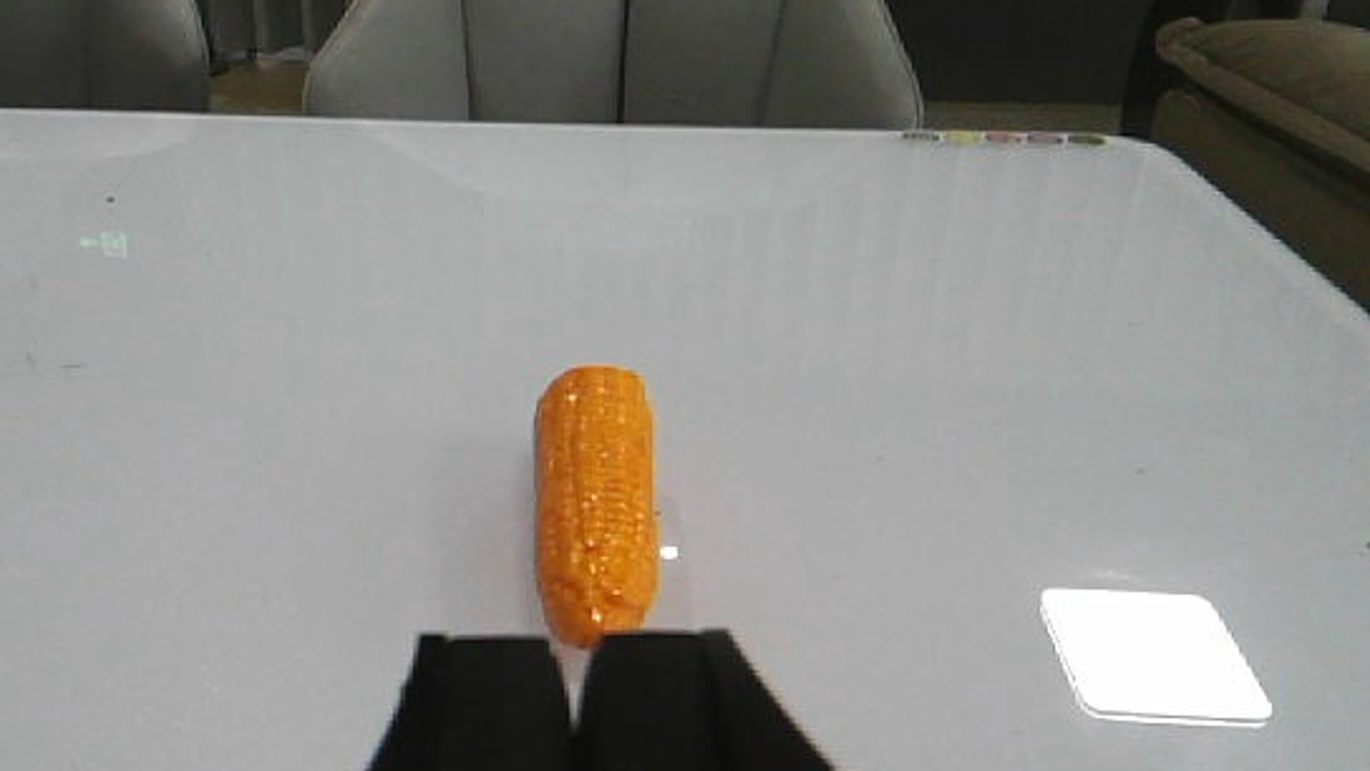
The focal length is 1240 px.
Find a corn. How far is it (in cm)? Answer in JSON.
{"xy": [595, 502], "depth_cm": 39.3}
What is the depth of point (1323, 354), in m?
0.577
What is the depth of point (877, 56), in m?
0.931
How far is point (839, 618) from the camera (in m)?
0.405
